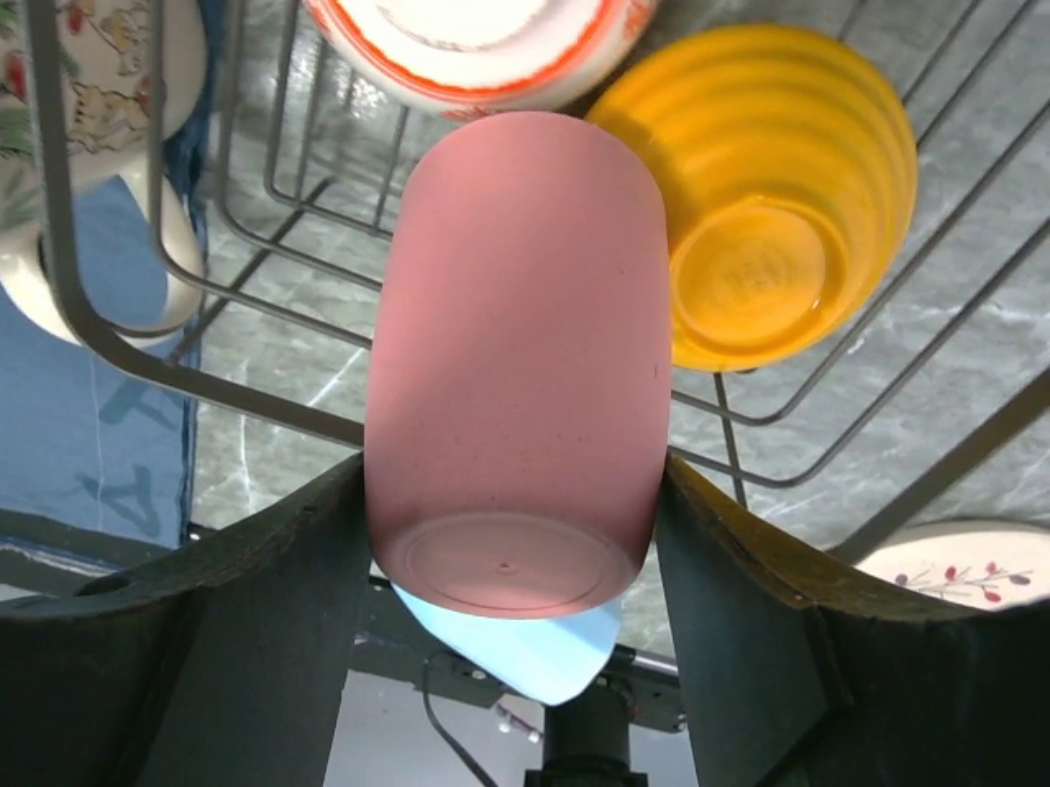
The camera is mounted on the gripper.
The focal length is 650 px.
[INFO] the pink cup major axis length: 10.7 cm.
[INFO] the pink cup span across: 6.0 cm.
